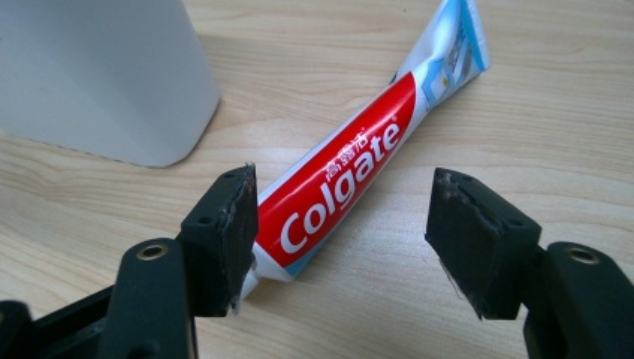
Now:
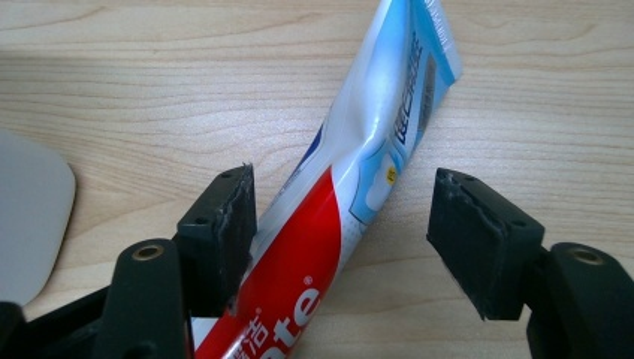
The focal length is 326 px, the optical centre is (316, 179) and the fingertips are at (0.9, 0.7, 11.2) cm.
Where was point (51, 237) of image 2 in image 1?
[195, 129]
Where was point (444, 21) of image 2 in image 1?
[480, 23]
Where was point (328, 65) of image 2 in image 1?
[397, 54]
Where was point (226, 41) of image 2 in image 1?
[329, 37]
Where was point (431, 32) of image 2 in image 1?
[471, 28]
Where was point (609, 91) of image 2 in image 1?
[593, 84]
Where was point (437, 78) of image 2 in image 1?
[473, 60]
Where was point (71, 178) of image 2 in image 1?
[216, 98]
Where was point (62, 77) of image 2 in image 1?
[216, 46]
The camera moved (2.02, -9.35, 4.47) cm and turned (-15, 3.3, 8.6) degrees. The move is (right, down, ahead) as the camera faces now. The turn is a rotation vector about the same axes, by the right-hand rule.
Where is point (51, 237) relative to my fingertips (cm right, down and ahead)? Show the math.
Same point in image 1: (195, 129)
Lens distortion: small
Without the rotation = (195, 129) rotated by (15, -3.3, -8.6) degrees = (150, 56)
Parallax in y = 56 - 237 = -181 px
Pixels from centre = 56 - 179 = -123 px
Depth = (focal length * move down - pixels from centre * move ahead) / parallax = (326 * (-9.35) - (-123) * 4.47) / (-181) = (-3048.1 - (-549.81)) / (-181) = -2498.29 / (-181) = 13.8 cm
Right of the camera = (x - centre x) * depth / focal length = (51 - 316) * 13.8 / 326 = -11.2 cm
Down from the camera = (y - centre y) * depth / focal length = (237 - 179) * 13.8 / 326 = 2.5 cm
From the fingertips = (right, down, depth) - fingertips = (-11.2, 2.5, 13.8) - (0.9, 0.7, 11.2) = (-12.1, 1.8, 2.6) cm
Between the fingers? no
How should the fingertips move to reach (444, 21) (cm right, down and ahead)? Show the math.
Same point in image 1: (480, 23)
Lens distortion: small
Without the rotation = (480, 23) rotated by (15, -3.3, -8.6) degrees = (450, -121)
Parallax in y = -121 - 21 = -142 px
Pixels from centre = -121 - 179 = -300 px
Depth = (focal length * move down - pixels from centre * move ahead) / parallax = (326 * (-9.35) - (-300) * 4.47) / (-142) = (-3048.1 - (-1341)) / (-142) = -1707.1 / (-142) = 12.0 cm
Right of the camera = (x - centre x) * depth / focal length = (444 - 316) * 12.0 / 326 = 4.7 cm
Down from the camera = (y - centre y) * depth / focal length = (21 - 179) * 12.0 / 326 = -5.8 cm
From the fingertips = (right, down, depth) - fingertips = (4.7, -5.8, 12.0) - (0.9, 0.7, 11.2) = (3.8, -6.5, 0.8) cm
Between the fingers? no
